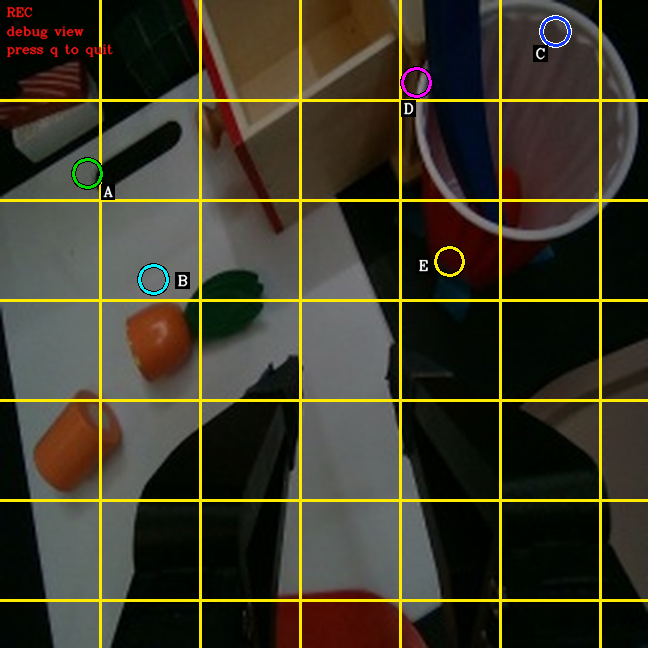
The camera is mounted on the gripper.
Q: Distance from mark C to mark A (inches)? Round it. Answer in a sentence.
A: The distance is about 14 inches.
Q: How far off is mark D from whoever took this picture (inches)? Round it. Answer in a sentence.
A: The camera is 9 inches from mark D.
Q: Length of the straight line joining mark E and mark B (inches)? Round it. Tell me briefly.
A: Close to 9 inches.
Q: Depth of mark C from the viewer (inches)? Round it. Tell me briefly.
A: Close to 8 inches.
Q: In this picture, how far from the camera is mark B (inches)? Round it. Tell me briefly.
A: Somewhere near 12 inches.
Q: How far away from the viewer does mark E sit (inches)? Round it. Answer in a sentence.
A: That's 9 inches.
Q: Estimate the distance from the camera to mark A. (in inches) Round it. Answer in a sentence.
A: Mark A sits about 13 inches away.
